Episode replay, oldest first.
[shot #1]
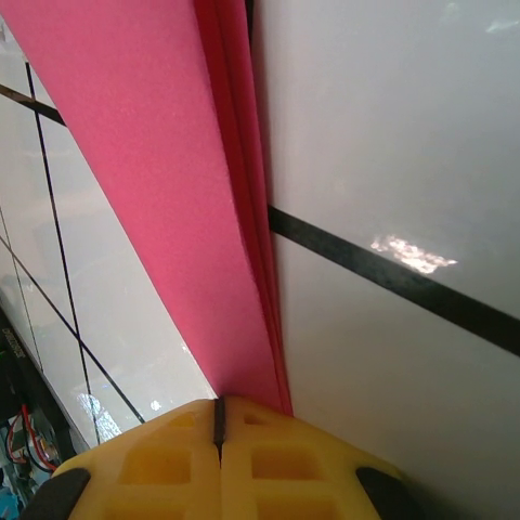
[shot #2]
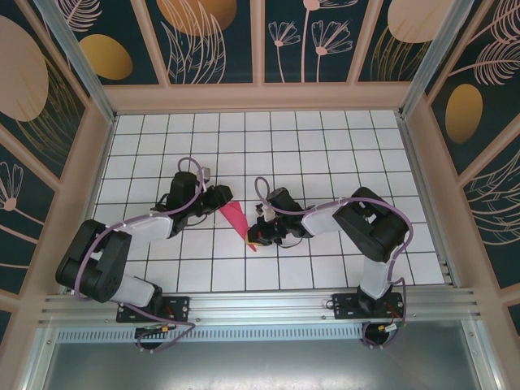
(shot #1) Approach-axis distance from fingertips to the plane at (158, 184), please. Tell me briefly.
Roughly 0.010 m.

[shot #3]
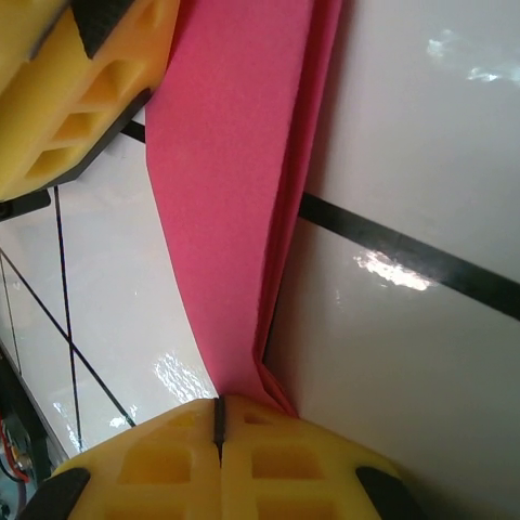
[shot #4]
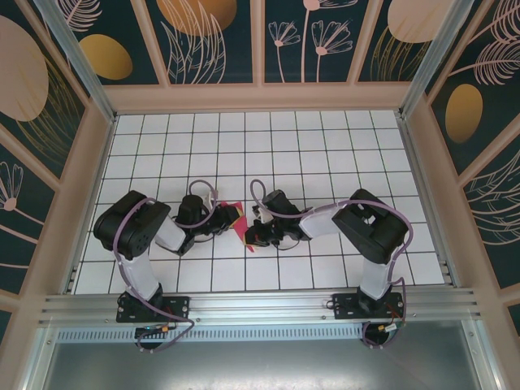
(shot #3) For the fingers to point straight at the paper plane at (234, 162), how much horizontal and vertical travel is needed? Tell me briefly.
Just 0.002 m right and 0.056 m up.

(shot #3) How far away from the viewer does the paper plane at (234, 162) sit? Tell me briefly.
0.069 m or so.

